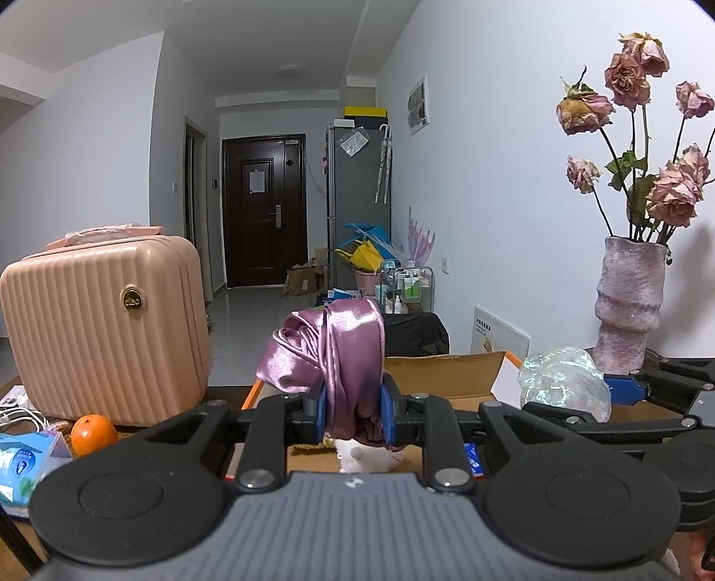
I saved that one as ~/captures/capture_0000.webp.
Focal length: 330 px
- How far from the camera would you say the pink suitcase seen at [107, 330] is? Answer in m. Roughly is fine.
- I'd say 0.3 m.
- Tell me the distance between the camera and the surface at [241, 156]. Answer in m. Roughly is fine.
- The camera is 4.2 m from the surface at [241, 156].
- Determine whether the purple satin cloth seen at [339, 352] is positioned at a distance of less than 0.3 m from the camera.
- Yep
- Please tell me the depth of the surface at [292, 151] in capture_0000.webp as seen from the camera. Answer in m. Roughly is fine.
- I'd estimate 4.3 m.
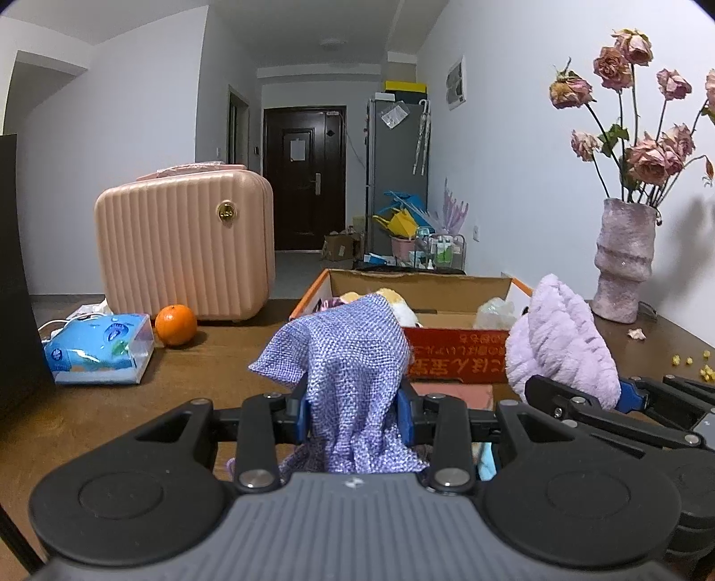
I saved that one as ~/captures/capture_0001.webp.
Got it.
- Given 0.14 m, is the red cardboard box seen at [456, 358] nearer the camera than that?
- Nope
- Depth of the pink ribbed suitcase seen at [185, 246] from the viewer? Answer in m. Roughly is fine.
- The camera is 0.5 m from the pink ribbed suitcase seen at [185, 246].
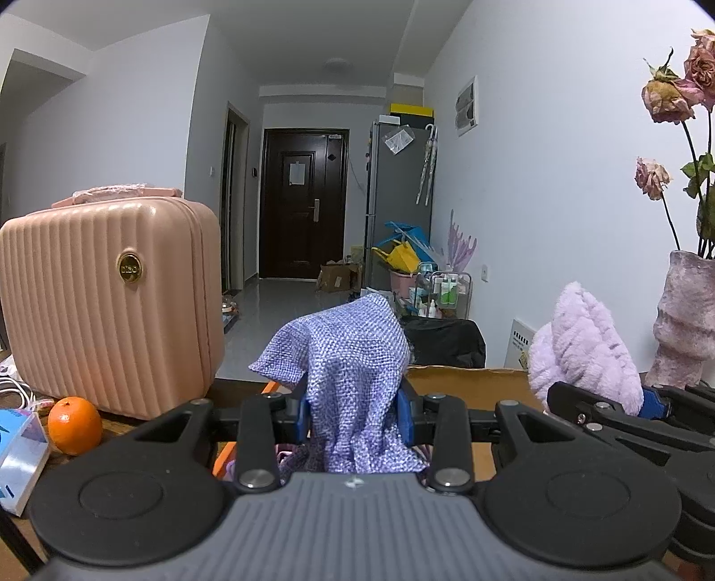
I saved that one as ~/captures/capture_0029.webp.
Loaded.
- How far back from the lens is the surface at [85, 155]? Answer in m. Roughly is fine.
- About 2.0 m from the camera.
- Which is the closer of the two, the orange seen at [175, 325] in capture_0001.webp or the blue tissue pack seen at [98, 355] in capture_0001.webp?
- The blue tissue pack.
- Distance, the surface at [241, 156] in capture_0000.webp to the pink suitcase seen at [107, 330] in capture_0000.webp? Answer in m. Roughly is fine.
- They're about 4.5 m apart.
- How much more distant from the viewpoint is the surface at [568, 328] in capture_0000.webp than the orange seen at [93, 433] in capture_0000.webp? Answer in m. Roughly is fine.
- Estimated 0.6 m.
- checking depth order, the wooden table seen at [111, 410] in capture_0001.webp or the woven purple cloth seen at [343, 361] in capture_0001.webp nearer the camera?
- The woven purple cloth is nearer the lens.
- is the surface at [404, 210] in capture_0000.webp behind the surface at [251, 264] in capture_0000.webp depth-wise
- Nope
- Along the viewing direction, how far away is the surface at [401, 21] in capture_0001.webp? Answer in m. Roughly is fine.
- Around 2.3 m.
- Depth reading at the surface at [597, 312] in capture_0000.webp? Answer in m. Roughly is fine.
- 0.5 m from the camera.
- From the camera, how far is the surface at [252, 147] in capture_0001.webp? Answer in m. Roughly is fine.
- 3.9 m or so.
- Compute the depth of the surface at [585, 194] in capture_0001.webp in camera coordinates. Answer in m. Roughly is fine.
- The depth is 0.9 m.
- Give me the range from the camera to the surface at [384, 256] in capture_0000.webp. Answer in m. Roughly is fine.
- 2.5 m or so.
